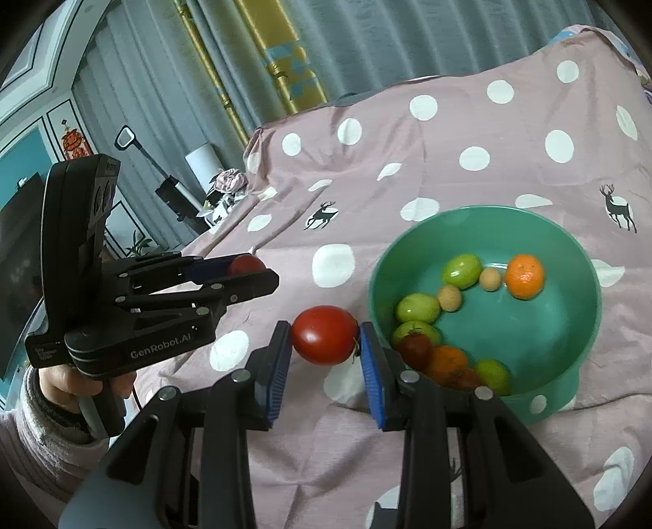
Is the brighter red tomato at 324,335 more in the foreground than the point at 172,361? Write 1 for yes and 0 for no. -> 1
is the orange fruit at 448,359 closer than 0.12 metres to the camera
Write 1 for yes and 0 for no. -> 0
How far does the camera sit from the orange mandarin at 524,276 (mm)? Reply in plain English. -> The distance between the lens and the orange mandarin at 524,276 is 187 millimetres.
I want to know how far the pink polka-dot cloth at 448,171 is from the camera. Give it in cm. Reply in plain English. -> From where the picture was taken, the pink polka-dot cloth at 448,171 is about 43.6 centimetres away.
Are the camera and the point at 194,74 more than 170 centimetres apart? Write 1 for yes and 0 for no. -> 0
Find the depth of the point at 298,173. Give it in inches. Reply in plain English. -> The point at 298,173 is at a depth of 27.7 inches.
